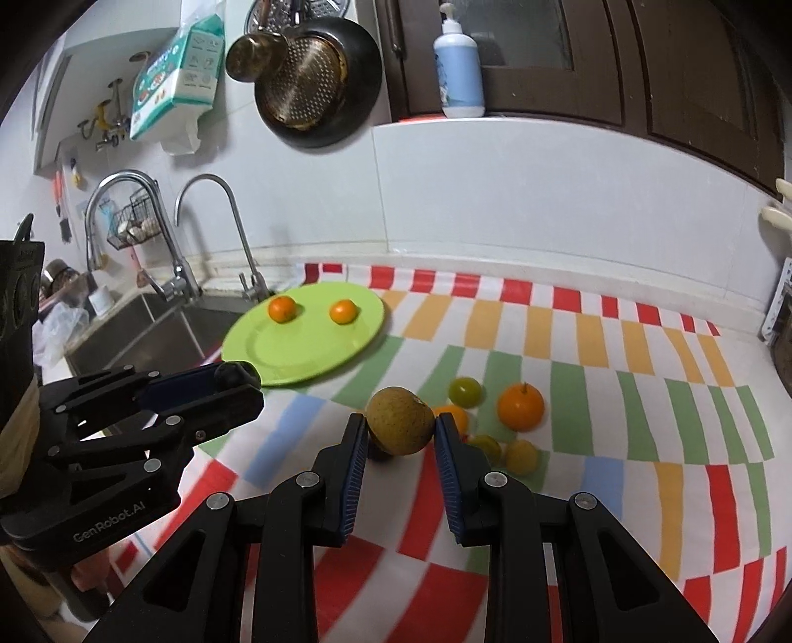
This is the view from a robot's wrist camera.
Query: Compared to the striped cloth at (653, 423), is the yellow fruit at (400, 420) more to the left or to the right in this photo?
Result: Left
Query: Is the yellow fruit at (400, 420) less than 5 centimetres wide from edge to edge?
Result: Yes
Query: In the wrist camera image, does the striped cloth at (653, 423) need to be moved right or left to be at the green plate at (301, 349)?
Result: Left
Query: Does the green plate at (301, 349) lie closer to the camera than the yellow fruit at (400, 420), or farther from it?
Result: Farther
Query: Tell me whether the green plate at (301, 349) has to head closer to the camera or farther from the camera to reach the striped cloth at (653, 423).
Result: Closer
